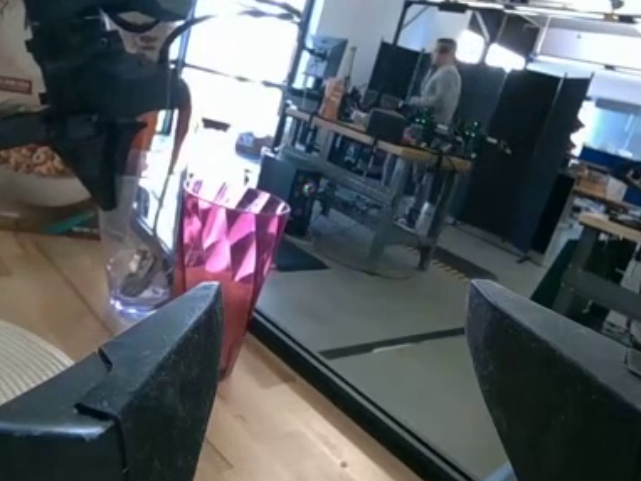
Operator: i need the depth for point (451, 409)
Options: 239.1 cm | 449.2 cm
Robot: 239.1 cm
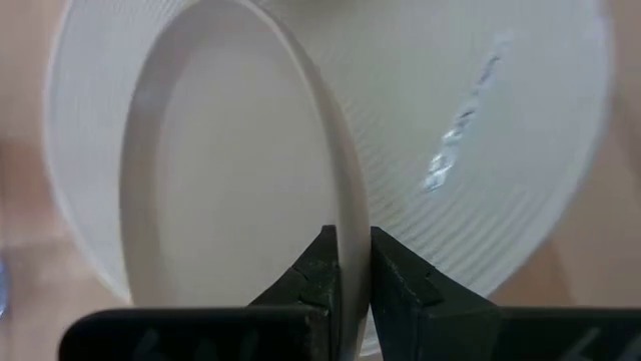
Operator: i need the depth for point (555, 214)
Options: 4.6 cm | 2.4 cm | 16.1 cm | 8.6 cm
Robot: 16.1 cm
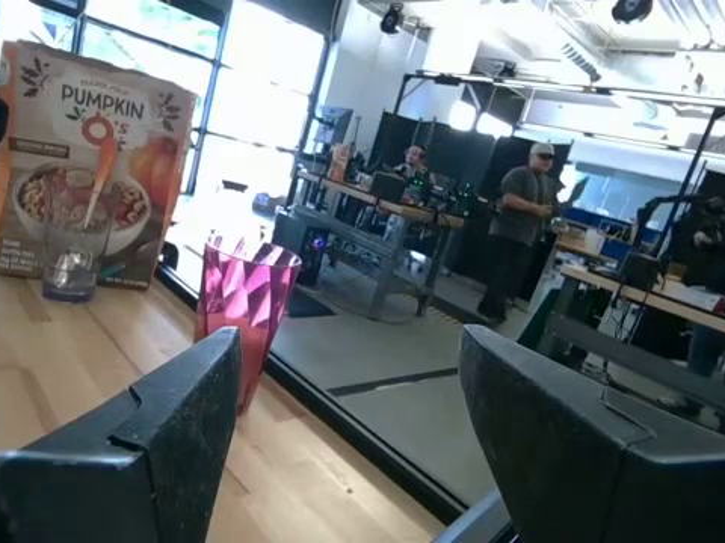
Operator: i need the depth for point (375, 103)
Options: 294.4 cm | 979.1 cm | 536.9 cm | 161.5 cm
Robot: 536.9 cm
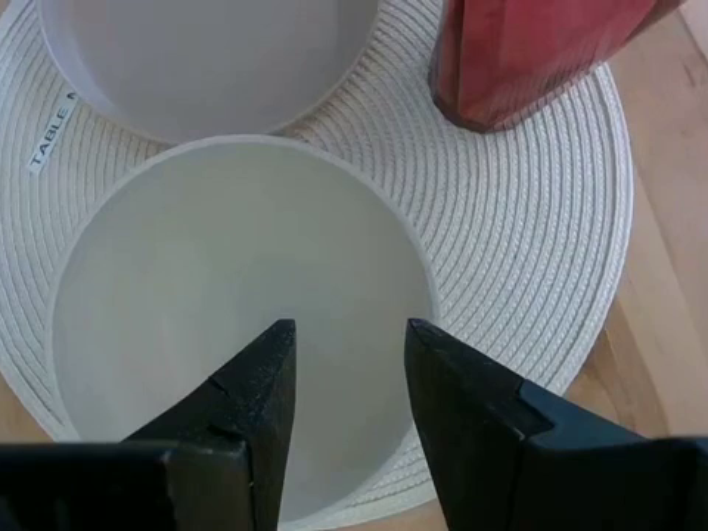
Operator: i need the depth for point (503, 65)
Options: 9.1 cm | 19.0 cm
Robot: 19.0 cm
